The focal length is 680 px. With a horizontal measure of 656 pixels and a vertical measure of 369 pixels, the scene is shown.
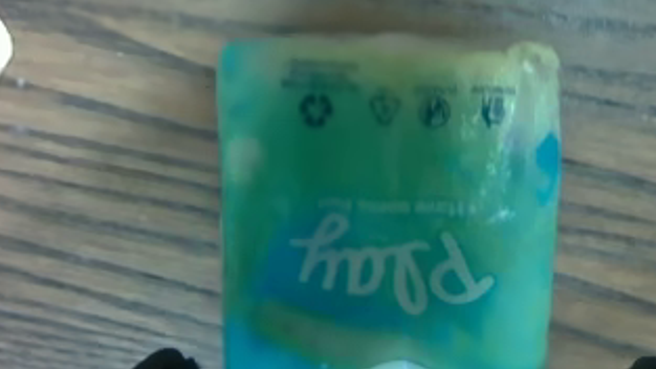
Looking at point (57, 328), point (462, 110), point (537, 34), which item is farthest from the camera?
point (57, 328)

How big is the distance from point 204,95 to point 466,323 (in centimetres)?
6.4

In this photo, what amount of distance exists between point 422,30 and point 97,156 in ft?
0.213

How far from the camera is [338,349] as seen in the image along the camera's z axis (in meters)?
0.102

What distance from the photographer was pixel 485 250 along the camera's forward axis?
96mm

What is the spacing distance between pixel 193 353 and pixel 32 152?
0.049m

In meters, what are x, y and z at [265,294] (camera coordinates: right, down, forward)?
(-0.009, 0.016, 0.103)

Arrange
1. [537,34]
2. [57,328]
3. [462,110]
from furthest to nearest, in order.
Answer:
[57,328], [537,34], [462,110]

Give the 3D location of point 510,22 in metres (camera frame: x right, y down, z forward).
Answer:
(0.033, -0.030, 0.119)

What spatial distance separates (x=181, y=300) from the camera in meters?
0.137

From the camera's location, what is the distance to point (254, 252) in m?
0.103

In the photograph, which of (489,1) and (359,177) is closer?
(359,177)

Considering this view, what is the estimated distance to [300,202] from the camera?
0.100 meters

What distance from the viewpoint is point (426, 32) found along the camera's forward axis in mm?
122

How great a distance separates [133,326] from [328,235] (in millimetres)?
58

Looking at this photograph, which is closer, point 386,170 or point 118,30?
point 386,170

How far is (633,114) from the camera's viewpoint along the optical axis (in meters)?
0.120

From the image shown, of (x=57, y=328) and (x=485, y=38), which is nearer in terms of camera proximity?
(x=485, y=38)

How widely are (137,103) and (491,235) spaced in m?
0.072

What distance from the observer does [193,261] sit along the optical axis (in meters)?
0.135

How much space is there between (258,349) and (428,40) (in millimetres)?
60

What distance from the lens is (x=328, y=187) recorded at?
9.9cm

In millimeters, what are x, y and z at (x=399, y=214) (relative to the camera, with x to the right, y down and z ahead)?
(10, 4, 97)
